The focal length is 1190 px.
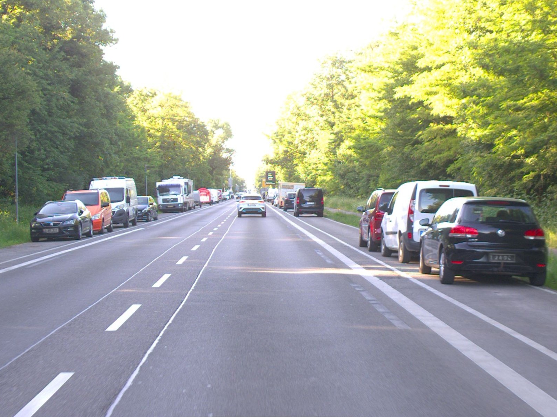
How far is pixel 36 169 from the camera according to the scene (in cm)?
6813

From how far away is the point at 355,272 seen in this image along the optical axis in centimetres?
2198

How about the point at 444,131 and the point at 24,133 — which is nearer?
the point at 24,133

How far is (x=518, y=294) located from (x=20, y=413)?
11112mm

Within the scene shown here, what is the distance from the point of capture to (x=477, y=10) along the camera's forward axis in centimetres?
5300

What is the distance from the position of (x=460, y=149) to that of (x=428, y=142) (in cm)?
370

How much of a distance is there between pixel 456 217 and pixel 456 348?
9328mm

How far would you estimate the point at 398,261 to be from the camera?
25.4m

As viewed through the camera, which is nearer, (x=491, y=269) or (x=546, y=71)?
(x=491, y=269)

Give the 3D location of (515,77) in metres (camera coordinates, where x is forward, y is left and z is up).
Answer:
(43.38, -8.60, 4.72)

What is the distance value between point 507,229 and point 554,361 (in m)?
8.76

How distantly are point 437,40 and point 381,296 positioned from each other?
52.0 meters

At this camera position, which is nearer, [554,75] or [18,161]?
[554,75]

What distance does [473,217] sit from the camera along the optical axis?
19.4 metres

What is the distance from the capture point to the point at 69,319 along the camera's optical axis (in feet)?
46.0

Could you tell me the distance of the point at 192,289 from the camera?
18040 mm

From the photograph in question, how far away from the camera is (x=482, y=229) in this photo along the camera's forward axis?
1946 centimetres

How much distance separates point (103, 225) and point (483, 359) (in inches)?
1401

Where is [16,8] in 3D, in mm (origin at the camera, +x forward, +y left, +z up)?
(75530, 16640, 12620)

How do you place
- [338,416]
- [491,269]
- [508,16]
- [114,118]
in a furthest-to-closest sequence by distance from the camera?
[114,118]
[508,16]
[491,269]
[338,416]

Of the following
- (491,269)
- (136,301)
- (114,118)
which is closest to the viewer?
(136,301)

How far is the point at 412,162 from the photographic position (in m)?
69.8

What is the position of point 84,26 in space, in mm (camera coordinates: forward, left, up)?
(78405, 12779, 11898)
